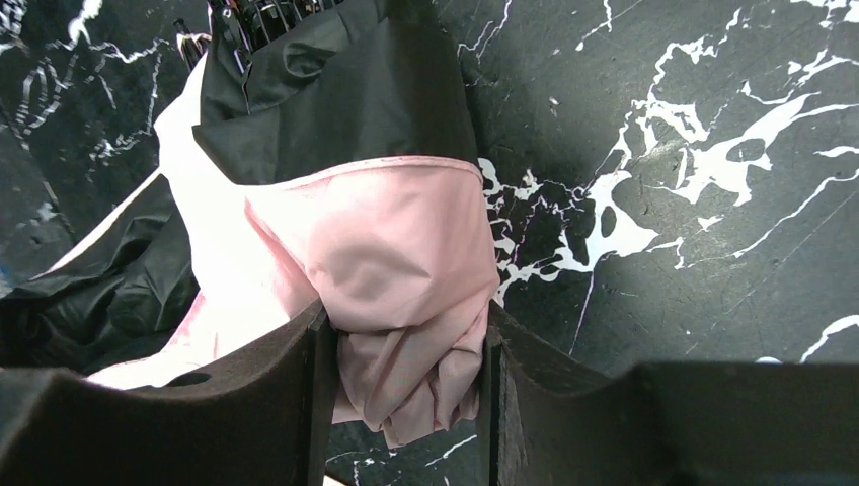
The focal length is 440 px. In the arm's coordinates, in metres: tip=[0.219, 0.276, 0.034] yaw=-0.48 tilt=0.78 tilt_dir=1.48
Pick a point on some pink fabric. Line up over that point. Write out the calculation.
Pink fabric: pixel (362, 237)
Going straight down, the gripper lands at: (407, 299)
Error right in the image ~ 0.007 m, ignoring height (the point only appears left of the landing spot because of the viewpoint)
Error up in the image ~ 0.027 m
Image right, in the arm's axes = (cos(yaw), sin(yaw)) = (cos(-0.48), sin(-0.48)) = (0.887, -0.462)
Image up, in the arm's axes = (-sin(yaw), cos(yaw)) = (0.462, 0.887)
Move = error right * image right + error up * image up = 0.007 * (0.887, -0.462) + 0.027 * (0.462, 0.887) = (0.019, 0.021) m
New position = tip + move = (0.219, 0.276) + (0.019, 0.021) = (0.238, 0.297) m
Length of the move = sqrt(0.019**2 + 0.021**2) = 0.028 m
Already lined up (within 0.02 m)? 0.028 >= 0.02, so no
